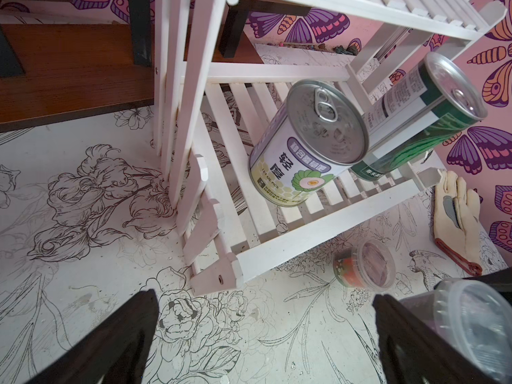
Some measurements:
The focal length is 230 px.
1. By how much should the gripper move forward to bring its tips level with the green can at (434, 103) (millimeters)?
140 mm
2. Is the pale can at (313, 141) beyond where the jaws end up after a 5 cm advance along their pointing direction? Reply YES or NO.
YES
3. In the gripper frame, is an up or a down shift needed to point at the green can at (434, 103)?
Up
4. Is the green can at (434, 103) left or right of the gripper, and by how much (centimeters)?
Right 14.5 cm
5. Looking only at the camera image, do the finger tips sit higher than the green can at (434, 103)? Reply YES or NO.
NO
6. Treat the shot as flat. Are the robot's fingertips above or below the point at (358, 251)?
Below
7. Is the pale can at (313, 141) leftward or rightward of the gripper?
Right
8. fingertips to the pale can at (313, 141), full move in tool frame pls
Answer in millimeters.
Right 34 mm, then up 35 mm, then forward 91 mm
